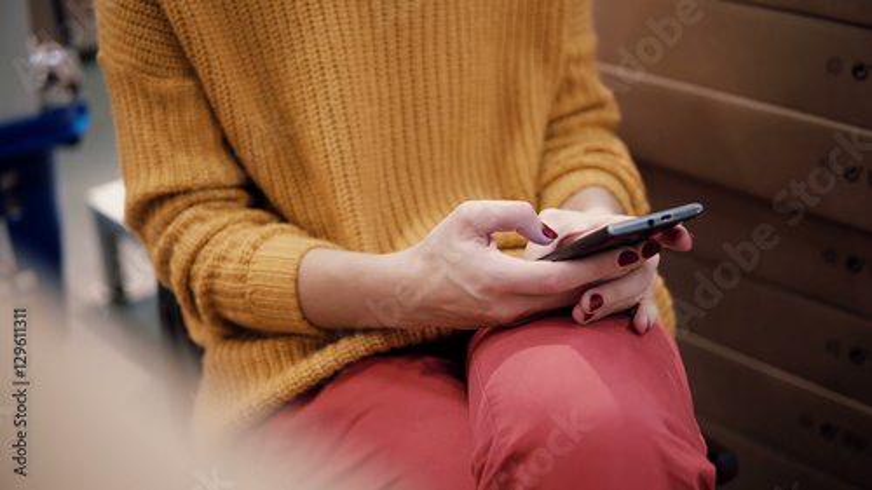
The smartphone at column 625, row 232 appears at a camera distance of 109 cm.
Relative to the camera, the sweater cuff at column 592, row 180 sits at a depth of 139 cm.
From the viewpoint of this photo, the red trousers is 111 cm away.
